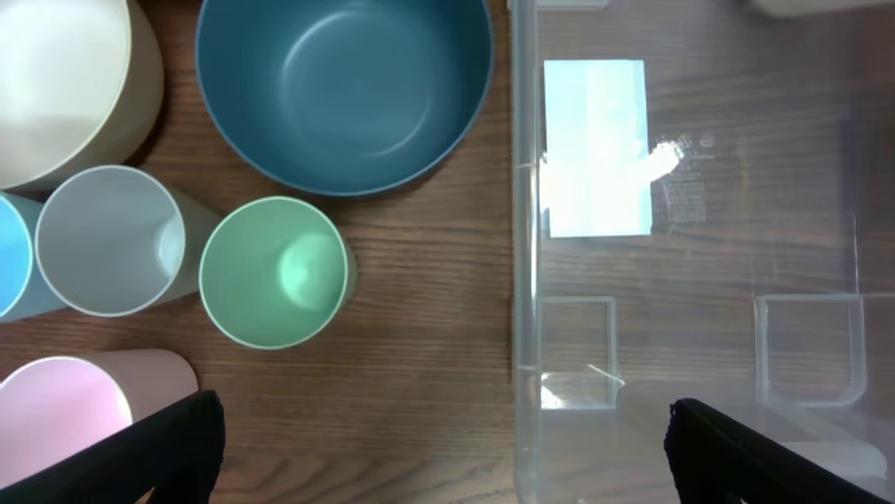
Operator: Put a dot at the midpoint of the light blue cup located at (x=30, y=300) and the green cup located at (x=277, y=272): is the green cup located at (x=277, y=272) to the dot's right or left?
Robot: right
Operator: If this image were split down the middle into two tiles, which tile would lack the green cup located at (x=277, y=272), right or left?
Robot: right
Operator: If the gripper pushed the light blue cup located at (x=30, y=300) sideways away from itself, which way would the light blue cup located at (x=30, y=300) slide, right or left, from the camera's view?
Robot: left
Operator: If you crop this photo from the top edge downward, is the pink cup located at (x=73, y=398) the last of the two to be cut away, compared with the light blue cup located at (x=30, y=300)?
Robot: yes
